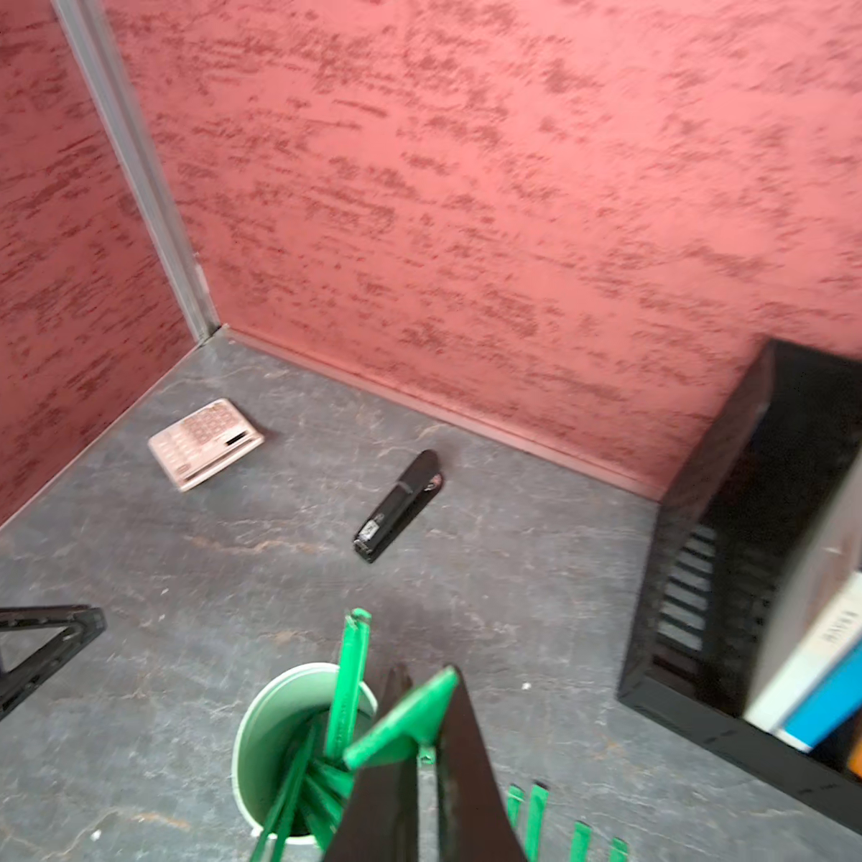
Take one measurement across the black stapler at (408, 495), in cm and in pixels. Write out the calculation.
Physical span: about 14.6 cm
Opposite edges: (360, 554), (438, 460)
Span in pixels = sqrt((438 - 360)^2 + (554 - 460)^2) = 122 px
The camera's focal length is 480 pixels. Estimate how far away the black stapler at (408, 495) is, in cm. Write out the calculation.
Distance from the camera = focal length * physical span / span in pixels = 480 * 14.6 / 122 = 57.4 cm
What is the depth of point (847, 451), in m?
0.41
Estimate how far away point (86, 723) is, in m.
0.49
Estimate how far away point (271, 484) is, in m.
0.67
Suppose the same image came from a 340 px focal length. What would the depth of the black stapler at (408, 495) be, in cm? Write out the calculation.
Distance from the camera = focal length * physical span / span in pixels = 340 * 14.6 / 122 = 40.7 cm
